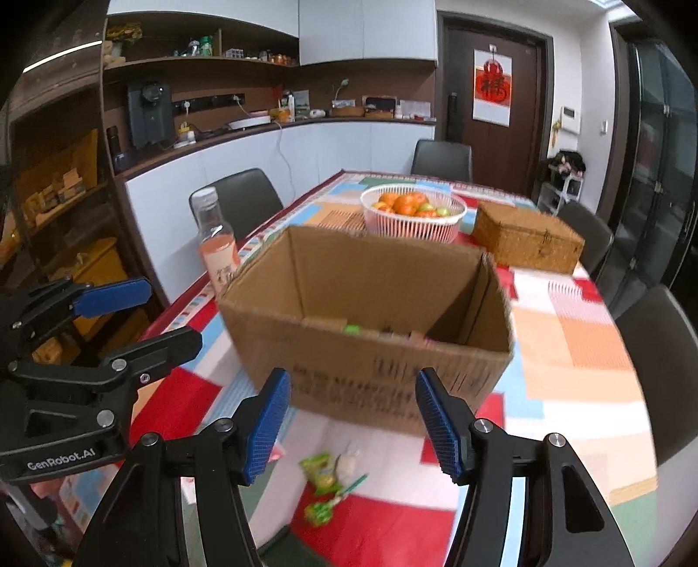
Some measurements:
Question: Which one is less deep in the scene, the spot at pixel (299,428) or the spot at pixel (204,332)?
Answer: the spot at pixel (299,428)

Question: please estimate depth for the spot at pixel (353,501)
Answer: ~20.5 cm

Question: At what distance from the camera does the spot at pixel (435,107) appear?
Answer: ~162.9 cm

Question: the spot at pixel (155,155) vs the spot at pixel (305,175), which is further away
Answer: the spot at pixel (305,175)

